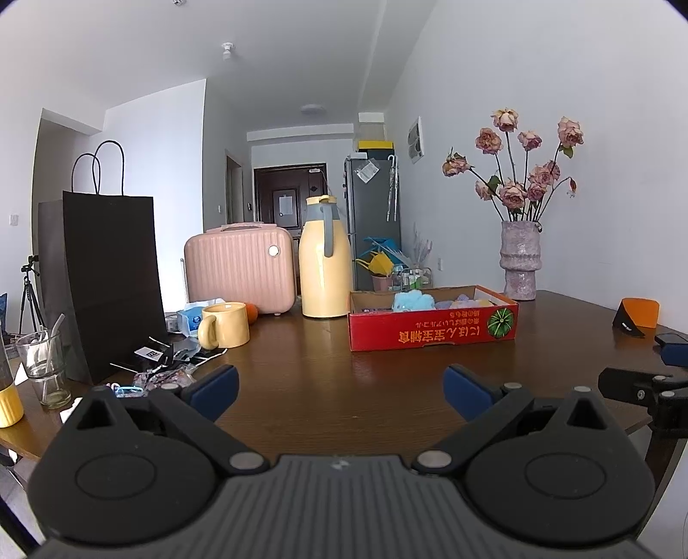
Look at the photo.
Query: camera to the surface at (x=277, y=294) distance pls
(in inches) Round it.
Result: 33
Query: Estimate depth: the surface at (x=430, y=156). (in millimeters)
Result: 2257
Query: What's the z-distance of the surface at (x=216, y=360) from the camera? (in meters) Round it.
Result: 0.54
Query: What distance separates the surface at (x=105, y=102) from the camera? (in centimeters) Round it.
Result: 240
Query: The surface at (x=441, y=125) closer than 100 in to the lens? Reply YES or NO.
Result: YES.
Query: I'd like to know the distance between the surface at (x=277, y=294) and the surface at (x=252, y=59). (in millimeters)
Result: 2731
